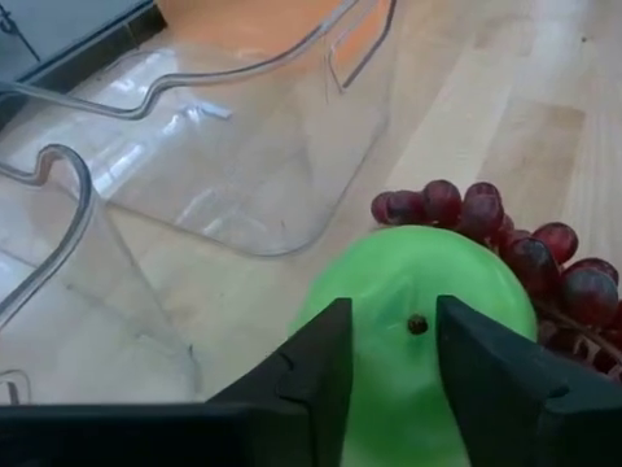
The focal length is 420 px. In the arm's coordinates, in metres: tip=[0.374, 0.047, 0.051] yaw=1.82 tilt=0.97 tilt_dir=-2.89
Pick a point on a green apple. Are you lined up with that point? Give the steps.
Green apple: at (415, 326)
Spot straight below the gripper: (391, 316)
Gap right in the picture ≈ 0.006 m
Gap up in the picture ≈ -0.002 m
Picture right, in the arm's axes = (cos(yaw), sin(yaw)) = (cos(1.82), sin(1.82)) = (-0.247, 0.969)
Picture up, in the arm's axes = (-sin(yaw), cos(yaw)) = (-0.969, -0.247)
Move = gap right * picture right + gap up * picture up = 0.006 * (-0.247, 0.969) + (-0.002) * (-0.969, -0.247) = (0.000, 0.006) m
New position = tip + move = (0.374, 0.047) + (0.000, 0.006) = (0.374, 0.053) m
Length of the move = sqrt(0.000^2 + 0.006^2) = 0.006 m
Lined up (within 0.02 m)? 0.006 < 0.02, so yes
